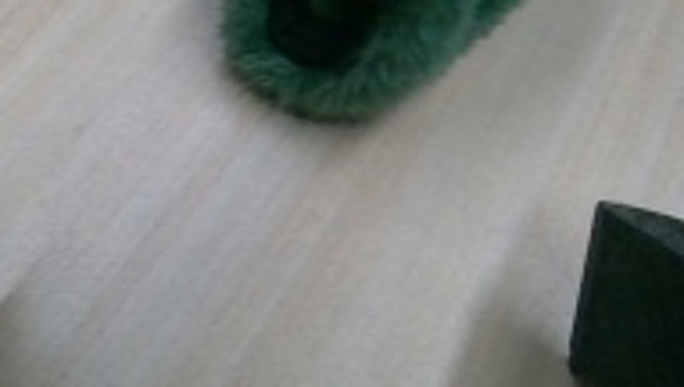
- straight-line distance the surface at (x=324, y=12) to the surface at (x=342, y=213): 1.2 in
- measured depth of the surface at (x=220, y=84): 4.8 in
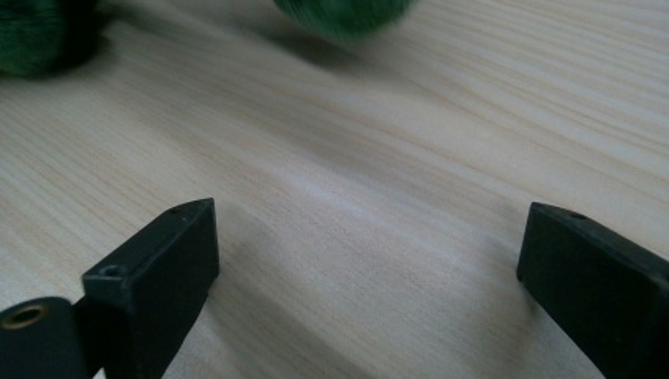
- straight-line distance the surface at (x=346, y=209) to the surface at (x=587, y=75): 4.6 in
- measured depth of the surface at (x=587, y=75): 5.5 in
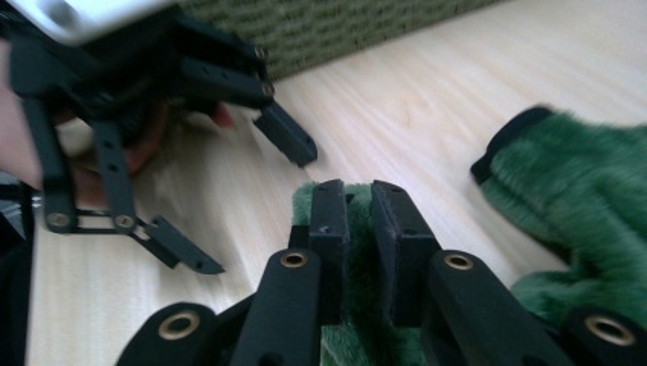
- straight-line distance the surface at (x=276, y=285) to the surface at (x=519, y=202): 5.4 in
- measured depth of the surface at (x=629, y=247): 4.4 in
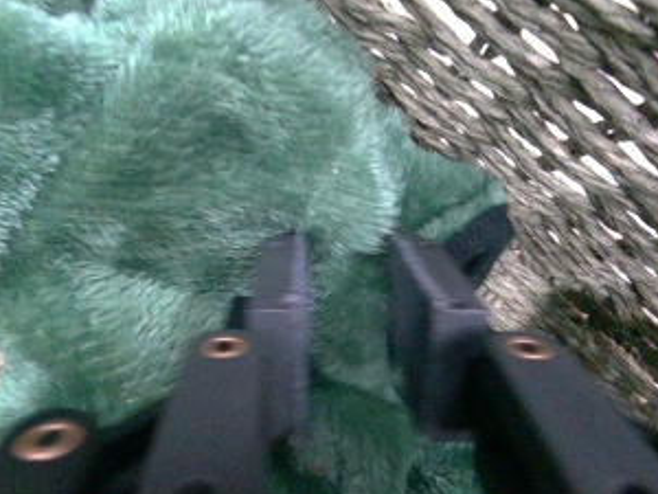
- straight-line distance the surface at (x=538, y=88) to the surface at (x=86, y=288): 3.6 in
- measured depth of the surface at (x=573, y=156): 3.9 in
